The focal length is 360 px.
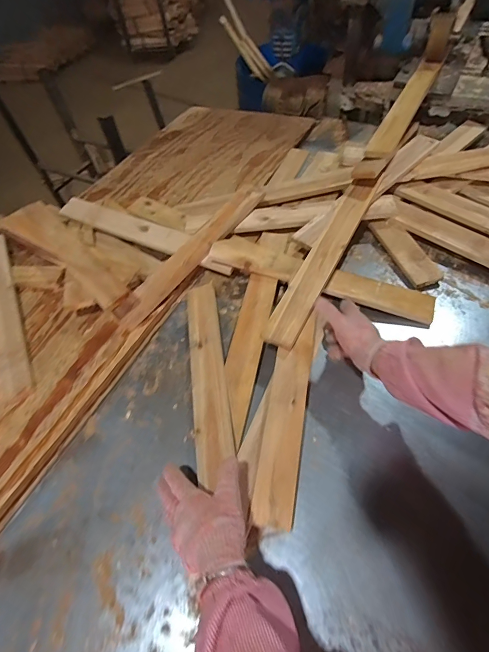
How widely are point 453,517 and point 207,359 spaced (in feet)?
1.447

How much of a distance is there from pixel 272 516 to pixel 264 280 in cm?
43.0

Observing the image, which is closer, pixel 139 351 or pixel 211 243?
pixel 139 351

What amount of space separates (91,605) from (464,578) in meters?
0.484

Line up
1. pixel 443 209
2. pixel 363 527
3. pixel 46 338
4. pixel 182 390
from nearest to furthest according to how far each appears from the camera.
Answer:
pixel 363 527, pixel 182 390, pixel 46 338, pixel 443 209

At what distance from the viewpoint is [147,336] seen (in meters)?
0.733

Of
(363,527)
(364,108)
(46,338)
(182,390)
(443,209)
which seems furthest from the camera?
(364,108)

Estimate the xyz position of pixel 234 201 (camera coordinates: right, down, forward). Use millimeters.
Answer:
(-23, -289, 842)

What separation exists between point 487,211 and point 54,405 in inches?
37.49

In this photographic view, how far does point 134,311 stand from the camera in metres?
0.724

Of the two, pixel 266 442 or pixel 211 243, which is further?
pixel 211 243

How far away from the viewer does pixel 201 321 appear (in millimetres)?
715

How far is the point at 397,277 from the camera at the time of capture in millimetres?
758

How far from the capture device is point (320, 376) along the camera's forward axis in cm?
64.8

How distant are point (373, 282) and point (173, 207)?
0.525 meters

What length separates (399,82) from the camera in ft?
3.303

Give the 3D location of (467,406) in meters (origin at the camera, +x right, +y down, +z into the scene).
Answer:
(0.263, 0.095, 0.427)

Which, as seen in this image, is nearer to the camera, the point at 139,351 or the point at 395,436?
the point at 395,436

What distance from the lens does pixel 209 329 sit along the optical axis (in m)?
0.695

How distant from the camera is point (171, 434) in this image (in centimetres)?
61.1

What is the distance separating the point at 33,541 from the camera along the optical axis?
526mm

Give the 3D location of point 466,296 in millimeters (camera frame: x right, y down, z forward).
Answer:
(437, -57, 713)

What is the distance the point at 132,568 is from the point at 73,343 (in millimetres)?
408
